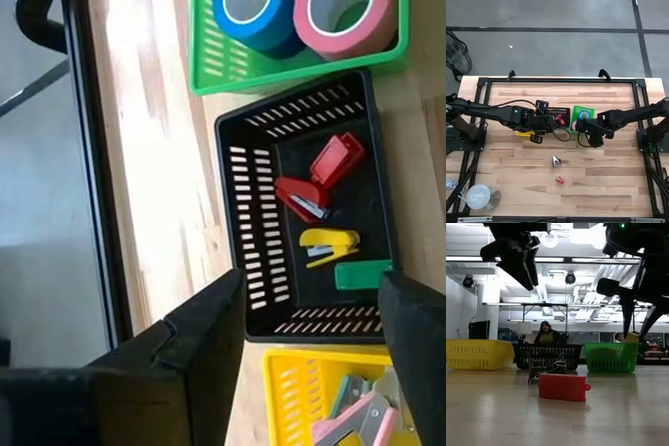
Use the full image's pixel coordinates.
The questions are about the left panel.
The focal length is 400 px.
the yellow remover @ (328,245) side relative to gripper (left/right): Right
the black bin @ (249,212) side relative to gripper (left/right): Left
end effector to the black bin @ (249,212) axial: 0.175 m
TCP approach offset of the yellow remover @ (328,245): 0.155 m
